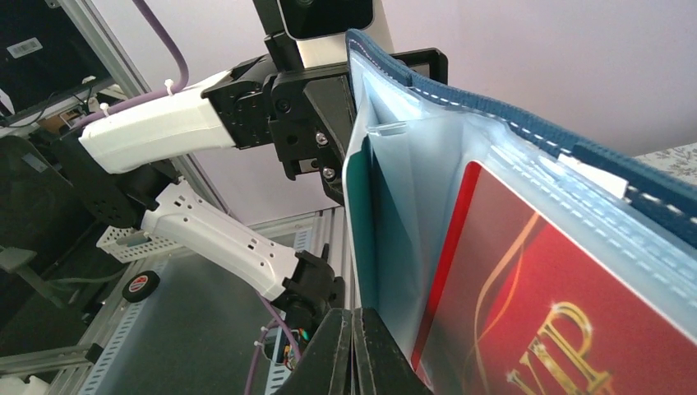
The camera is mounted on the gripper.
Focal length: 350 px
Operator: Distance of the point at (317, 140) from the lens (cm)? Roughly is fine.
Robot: About 19 cm from the camera.
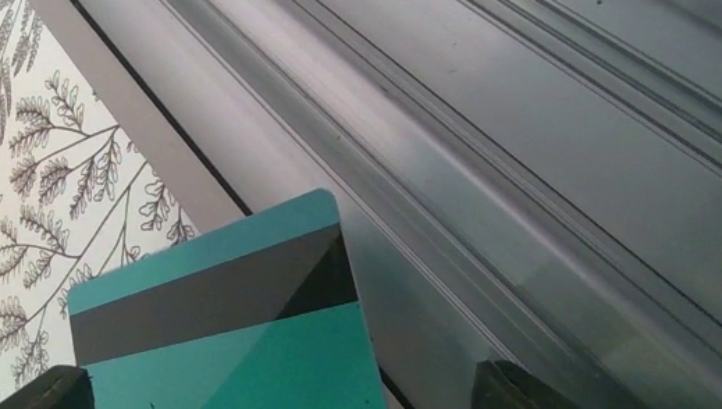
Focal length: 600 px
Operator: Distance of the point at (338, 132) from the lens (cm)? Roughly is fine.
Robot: About 11 cm from the camera.
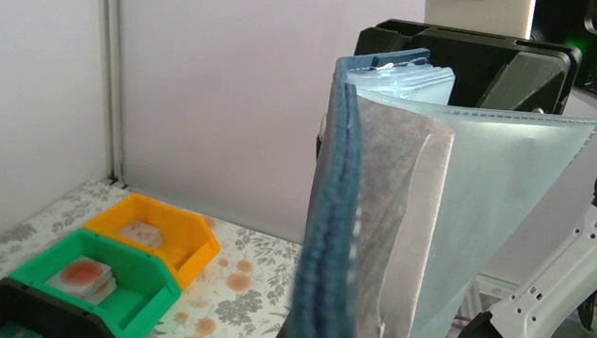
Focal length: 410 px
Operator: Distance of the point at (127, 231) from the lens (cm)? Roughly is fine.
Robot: About 70 cm from the camera.
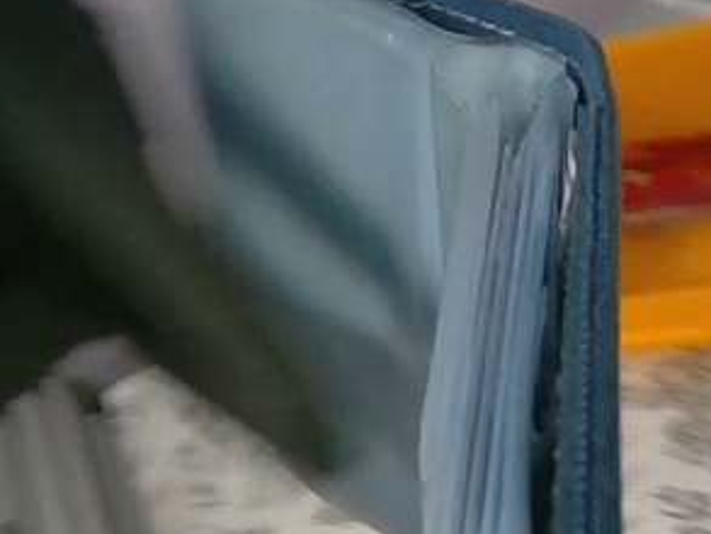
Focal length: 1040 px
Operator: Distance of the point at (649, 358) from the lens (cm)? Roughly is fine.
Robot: About 53 cm from the camera.
